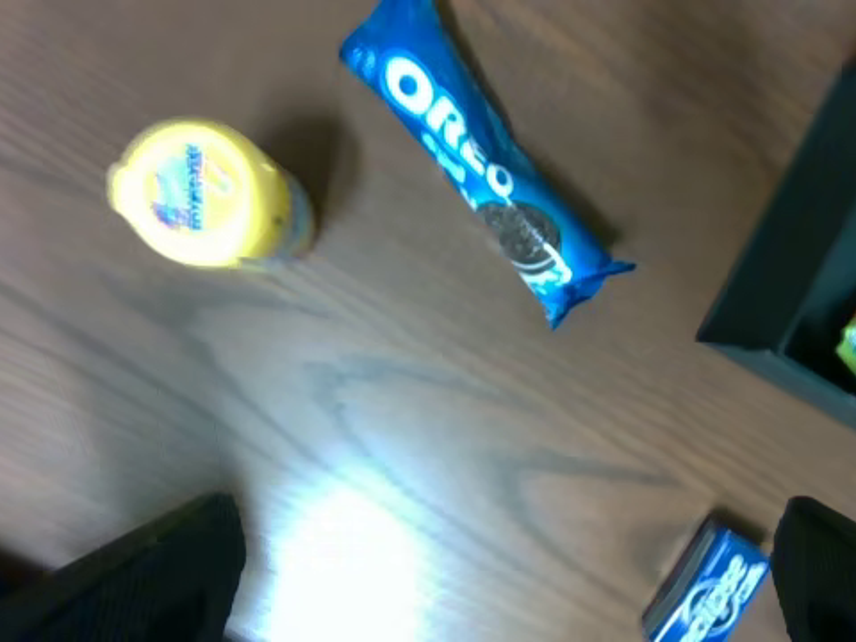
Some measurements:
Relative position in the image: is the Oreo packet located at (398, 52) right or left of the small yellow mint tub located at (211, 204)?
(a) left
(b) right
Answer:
b
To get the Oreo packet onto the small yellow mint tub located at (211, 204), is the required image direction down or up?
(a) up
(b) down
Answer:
b
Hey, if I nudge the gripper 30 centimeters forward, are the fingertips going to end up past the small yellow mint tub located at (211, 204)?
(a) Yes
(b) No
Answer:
a
